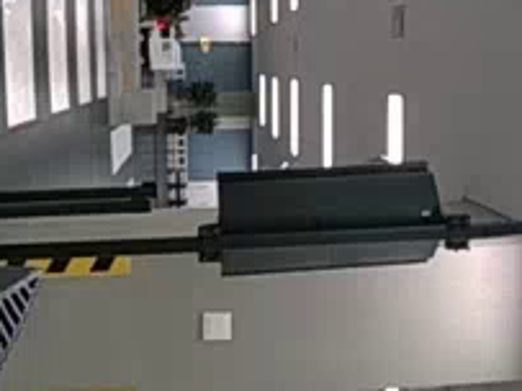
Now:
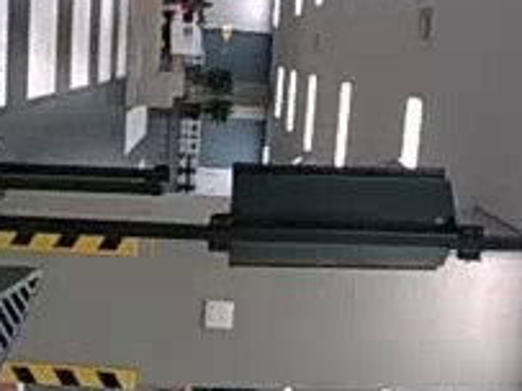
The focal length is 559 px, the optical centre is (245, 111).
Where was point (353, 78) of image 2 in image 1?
[334, 80]
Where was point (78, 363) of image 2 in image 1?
[79, 389]
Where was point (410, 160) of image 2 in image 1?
[395, 156]
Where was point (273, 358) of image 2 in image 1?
[275, 366]
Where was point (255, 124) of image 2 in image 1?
[242, 134]
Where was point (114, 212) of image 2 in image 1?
[104, 232]
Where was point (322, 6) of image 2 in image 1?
[297, 11]
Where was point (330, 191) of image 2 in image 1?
[316, 193]
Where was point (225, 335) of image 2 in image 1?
[223, 347]
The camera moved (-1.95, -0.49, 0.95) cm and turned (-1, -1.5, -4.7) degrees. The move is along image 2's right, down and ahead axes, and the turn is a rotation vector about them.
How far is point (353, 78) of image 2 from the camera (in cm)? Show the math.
Same point in image 1: (334, 80)
Lens distortion: small
Without the rotation = (334, 80) rotated by (1, 1.5, 4.7) degrees = (352, 78)
Parallax in x = 352 - 353 = -1 px, too small to triangulate
Estimated depth ≈ 649.5 cm
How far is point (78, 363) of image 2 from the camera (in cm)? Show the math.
Same point in image 1: (79, 389)
Lens distortion: small
Without the rotation = (79, 389) rotated by (1, 1.5, 4.7) degrees = (75, 361)
Parallax in x = 75 - 78 = -3 px, too small to triangulate
Estimated depth ≈ 247.0 cm
